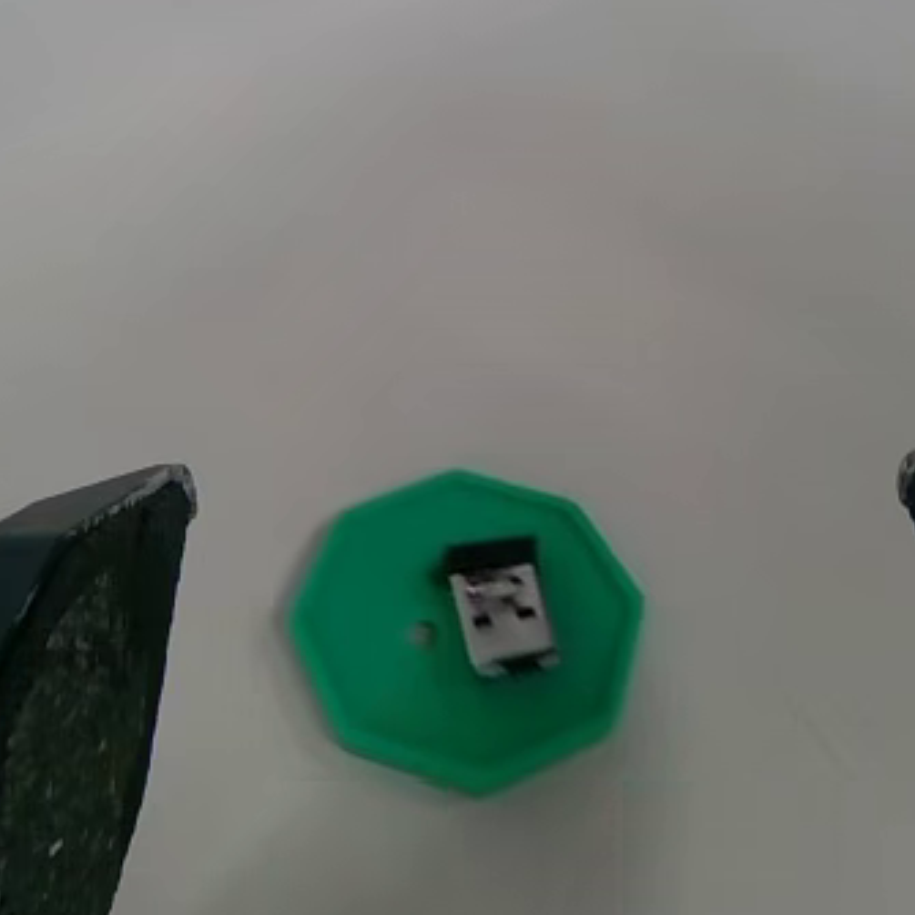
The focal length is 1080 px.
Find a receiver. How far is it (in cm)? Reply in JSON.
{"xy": [501, 610], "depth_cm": 15.5}
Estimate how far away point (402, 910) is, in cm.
13.0
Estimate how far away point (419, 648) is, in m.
0.156
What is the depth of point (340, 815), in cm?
14.2
